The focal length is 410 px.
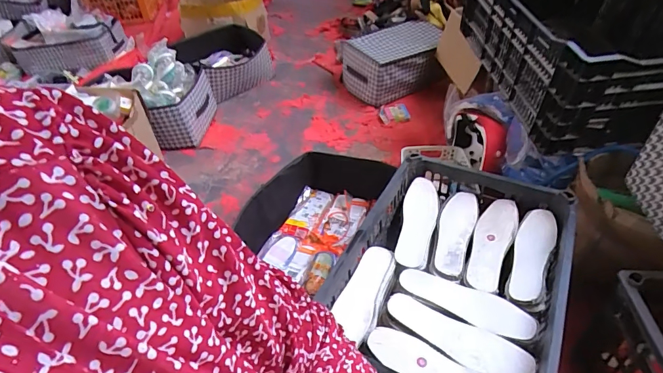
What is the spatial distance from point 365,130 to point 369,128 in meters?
0.016

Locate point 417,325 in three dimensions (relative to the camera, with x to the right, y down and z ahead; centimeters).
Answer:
(13.9, 22.5, 65.8)

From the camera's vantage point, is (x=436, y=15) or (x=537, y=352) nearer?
(x=537, y=352)

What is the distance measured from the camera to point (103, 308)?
0.160m

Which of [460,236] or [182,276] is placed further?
[460,236]

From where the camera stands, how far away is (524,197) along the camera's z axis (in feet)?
2.750

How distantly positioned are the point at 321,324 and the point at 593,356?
750 millimetres

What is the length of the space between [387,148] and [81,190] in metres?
1.326

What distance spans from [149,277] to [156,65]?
156.4 cm

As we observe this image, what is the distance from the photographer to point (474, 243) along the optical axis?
79.2cm

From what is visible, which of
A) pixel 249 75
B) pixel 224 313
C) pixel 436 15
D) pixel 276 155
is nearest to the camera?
pixel 224 313

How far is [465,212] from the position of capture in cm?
85.0

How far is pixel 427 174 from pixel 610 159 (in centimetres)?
38.5

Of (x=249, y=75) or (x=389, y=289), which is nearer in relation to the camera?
(x=389, y=289)

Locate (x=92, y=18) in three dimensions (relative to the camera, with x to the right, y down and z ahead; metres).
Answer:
(-1.331, -0.933, 2.255)

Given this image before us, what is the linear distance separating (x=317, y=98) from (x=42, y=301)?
1.755m

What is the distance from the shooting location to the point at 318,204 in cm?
114.4

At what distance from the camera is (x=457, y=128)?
1.287m

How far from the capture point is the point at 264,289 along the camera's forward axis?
0.847ft

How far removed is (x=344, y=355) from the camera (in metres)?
0.301

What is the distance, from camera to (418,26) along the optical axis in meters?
1.742

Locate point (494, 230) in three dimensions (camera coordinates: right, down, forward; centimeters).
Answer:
(32.6, 8.7, 81.0)

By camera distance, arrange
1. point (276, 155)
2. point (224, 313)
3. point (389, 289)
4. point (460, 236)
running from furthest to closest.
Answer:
point (276, 155)
point (460, 236)
point (389, 289)
point (224, 313)
